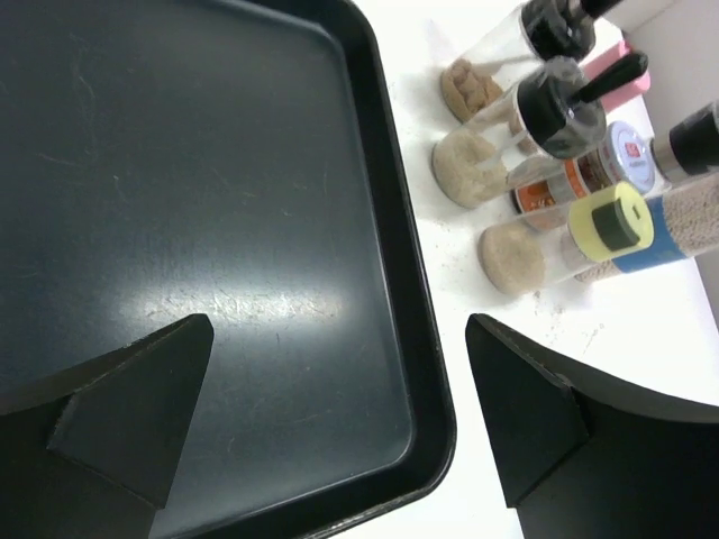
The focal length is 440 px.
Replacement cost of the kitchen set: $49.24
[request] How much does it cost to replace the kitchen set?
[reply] Replacing the kitchen set costs $49.24.
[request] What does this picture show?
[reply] It shows a robot gripper's dark fingers over an empty black tray, with seasoning-style containers grouped beside it on a white surface.
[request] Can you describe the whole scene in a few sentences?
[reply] A large dark tray with a raised rim and a shiny, scratched surface lies on a white surface. To its right stands a group of clear containers, several holding tan or brown granular contents. Two dark gripper fingers reach in from the lower left and lower right.
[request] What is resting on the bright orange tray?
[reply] The tray is black or dark grey rather than orange, and no objects are resting on the part in view.
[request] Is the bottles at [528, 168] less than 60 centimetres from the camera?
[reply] yes
